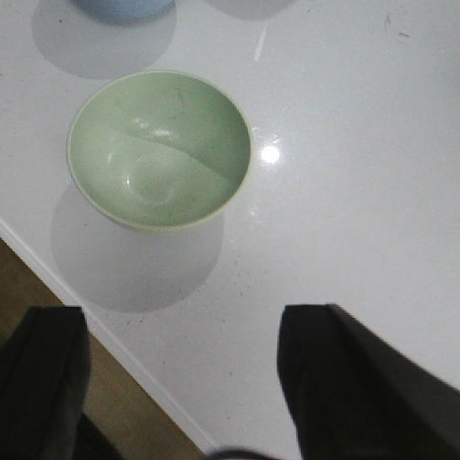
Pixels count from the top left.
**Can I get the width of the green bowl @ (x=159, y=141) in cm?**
roughly 12.7 cm

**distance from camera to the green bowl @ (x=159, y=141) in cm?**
Around 39.7 cm.

